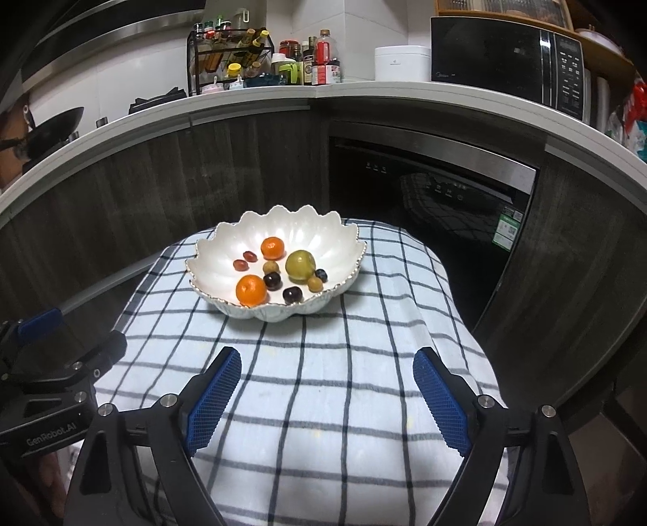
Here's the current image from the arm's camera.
**What's the depth to the spot at (290, 397)? Reply in plain English.**
Maybe 25.1 centimeters.

**What's the depth to the spot at (375, 429)? Reply in plain English.**
Maybe 21.8 centimeters.

**What's the depth to the spot at (254, 125)? Reply in plain English.**
Maybe 57.1 centimeters.

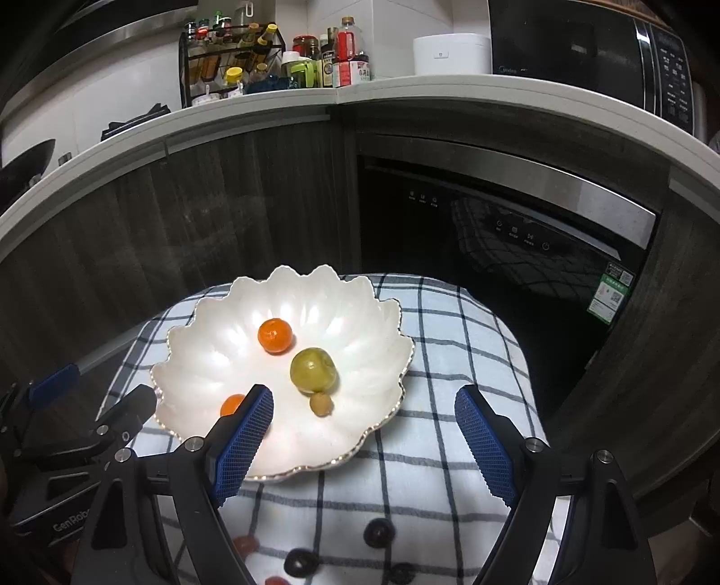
**What's the depth to the spot at (138, 413)? Reply in plain English.**
Maybe 9.9 centimeters.

**What's the depth to the spot at (348, 414)? Reply in plain English.**
Maybe 26.5 centimeters.

**What's the depth to the spot at (491, 114)? Reply in plain English.**
Maybe 29.6 centimeters.

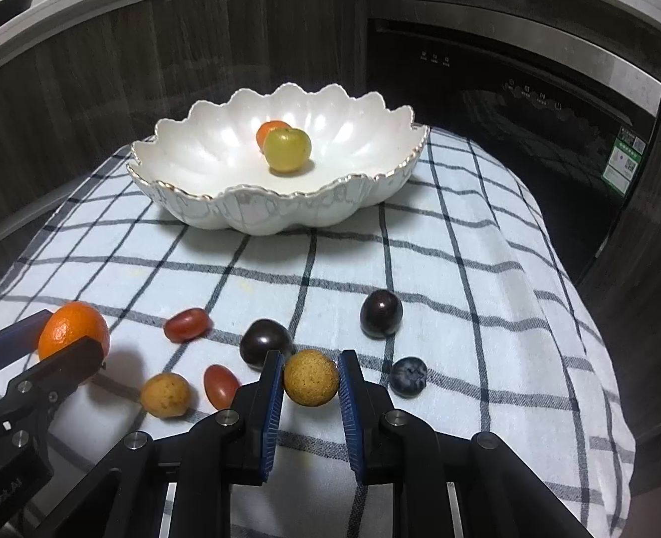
**What's the depth to the spot at (130, 132)? Reply in plain English.**
Maybe 46.6 centimeters.

**What's the depth to the spot at (247, 157)? Reply in plain English.**
Maybe 33.5 centimeters.

**What's the depth to the spot at (357, 299)? Reply in plain English.**
Maybe 20.1 centimeters.

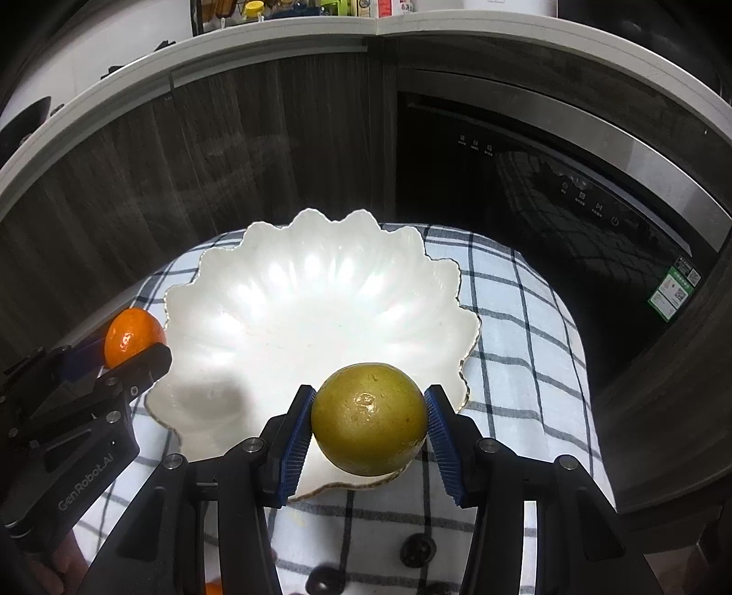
**What's the depth to the spot at (239, 208)? Reply in plain English.**
Maybe 47.2 centimeters.

**What's the depth to the spot at (515, 221)? Reply in plain English.**
Maybe 39.1 centimeters.

**What's the depth to the spot at (206, 479)? Reply in plain English.**
Maybe 5.9 centimeters.

